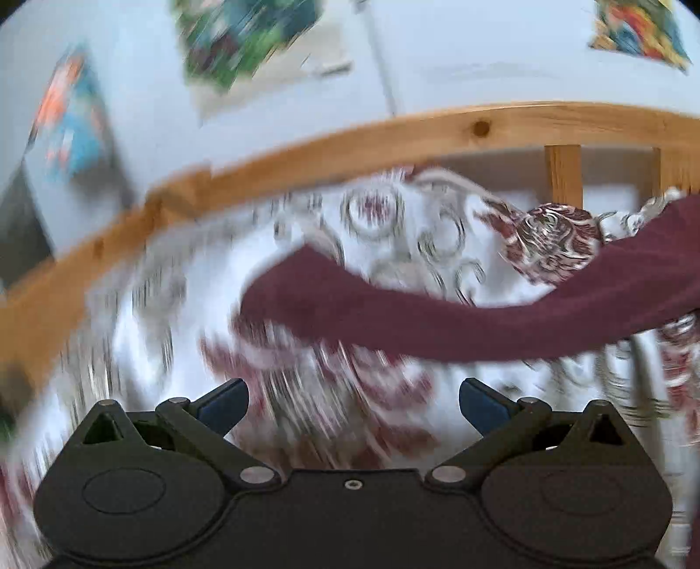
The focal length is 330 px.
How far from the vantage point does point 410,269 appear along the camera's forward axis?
0.270 m

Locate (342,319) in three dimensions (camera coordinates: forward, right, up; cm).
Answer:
(22.8, -0.8, -1.3)

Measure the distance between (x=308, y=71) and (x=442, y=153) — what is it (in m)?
0.235

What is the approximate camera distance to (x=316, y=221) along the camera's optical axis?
10.96 inches

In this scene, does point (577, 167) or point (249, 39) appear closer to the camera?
point (577, 167)

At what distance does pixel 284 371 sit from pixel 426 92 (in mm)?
401

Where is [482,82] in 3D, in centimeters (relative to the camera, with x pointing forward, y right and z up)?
(34.7, 17.5, 29.6)

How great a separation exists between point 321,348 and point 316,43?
0.425 meters

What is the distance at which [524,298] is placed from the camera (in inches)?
9.63

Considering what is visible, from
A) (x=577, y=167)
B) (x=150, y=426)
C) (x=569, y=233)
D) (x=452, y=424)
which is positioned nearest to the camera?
(x=150, y=426)

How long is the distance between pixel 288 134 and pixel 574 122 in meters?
0.406

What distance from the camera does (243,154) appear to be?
477mm

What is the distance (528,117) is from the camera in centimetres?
31.0

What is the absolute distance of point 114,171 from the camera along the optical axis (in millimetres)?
540

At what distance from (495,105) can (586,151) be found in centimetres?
15.2

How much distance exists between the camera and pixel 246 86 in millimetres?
413

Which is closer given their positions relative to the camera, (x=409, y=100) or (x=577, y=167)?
(x=577, y=167)

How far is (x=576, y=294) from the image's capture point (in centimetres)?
21.1

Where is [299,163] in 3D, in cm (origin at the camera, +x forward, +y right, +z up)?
(38.8, -6.9, 17.4)

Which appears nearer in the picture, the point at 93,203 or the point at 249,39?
the point at 249,39

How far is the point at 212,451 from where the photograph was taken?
2.61 inches

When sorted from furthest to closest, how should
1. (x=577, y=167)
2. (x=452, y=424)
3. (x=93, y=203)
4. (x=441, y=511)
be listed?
(x=93, y=203)
(x=577, y=167)
(x=452, y=424)
(x=441, y=511)

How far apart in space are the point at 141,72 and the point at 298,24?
1.102 feet
